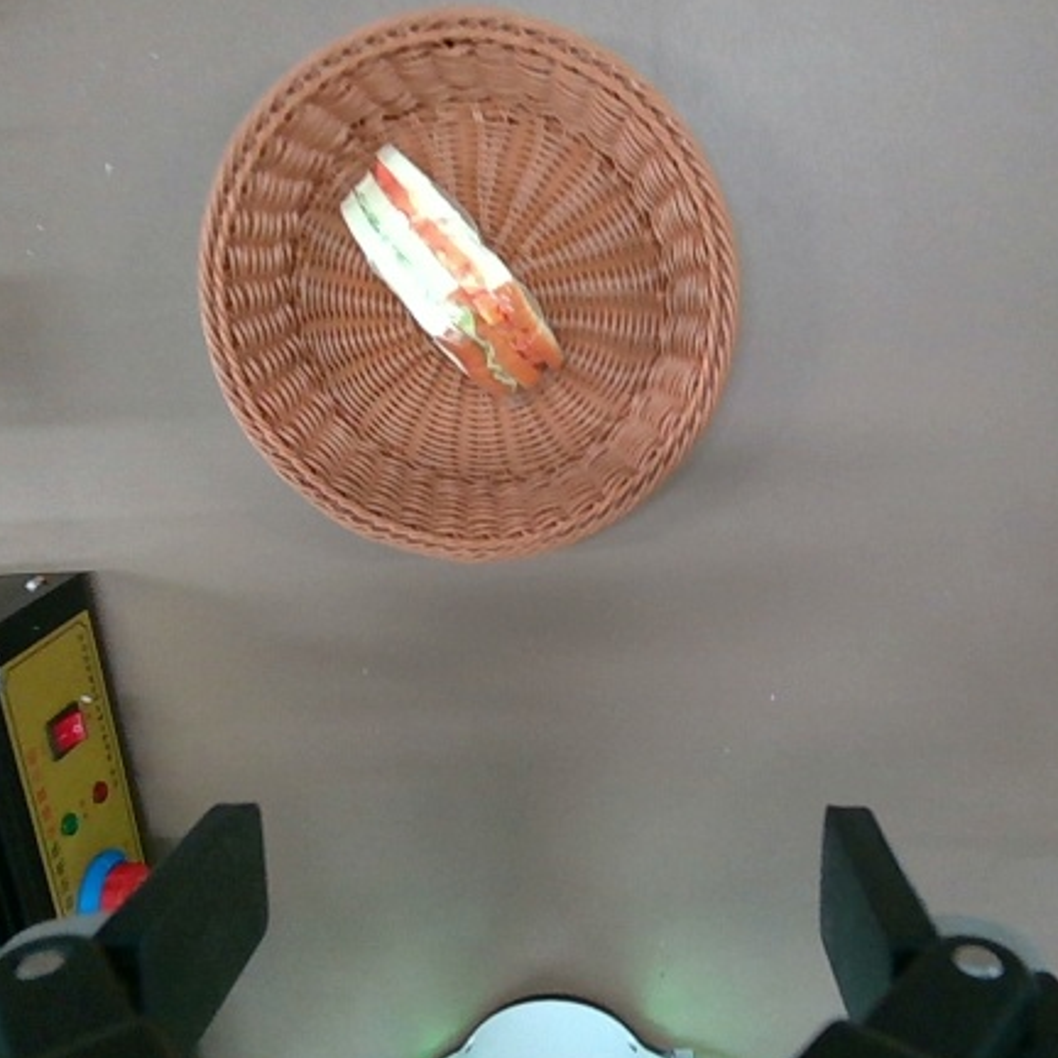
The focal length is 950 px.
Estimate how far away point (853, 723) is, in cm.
64.4
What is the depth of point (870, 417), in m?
0.591
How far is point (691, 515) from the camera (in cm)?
60.9
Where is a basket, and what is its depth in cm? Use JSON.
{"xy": [640, 380], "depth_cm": 57.0}
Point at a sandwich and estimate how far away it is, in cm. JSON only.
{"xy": [449, 268], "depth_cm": 50.2}
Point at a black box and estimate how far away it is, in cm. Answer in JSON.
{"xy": [40, 750], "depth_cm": 56.0}
